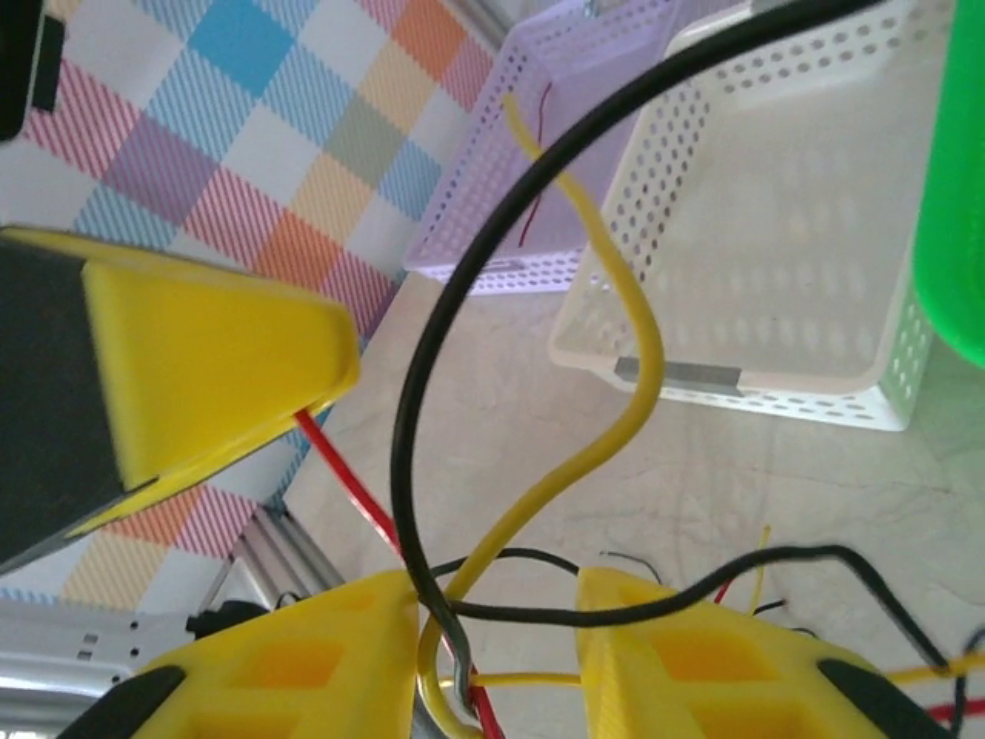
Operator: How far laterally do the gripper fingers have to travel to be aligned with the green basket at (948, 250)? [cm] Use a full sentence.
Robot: For the fingers to line up with the green basket, the hand should shift 19.6 cm right.
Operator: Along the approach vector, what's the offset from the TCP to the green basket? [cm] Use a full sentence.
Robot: Along the gripper's pointing direction, the green basket lies ahead of the fingertips by 18.6 cm.
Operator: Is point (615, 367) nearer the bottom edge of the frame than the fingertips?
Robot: No.
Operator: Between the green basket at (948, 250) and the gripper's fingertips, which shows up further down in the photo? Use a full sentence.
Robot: In the photo, the gripper's fingertips appear further down.
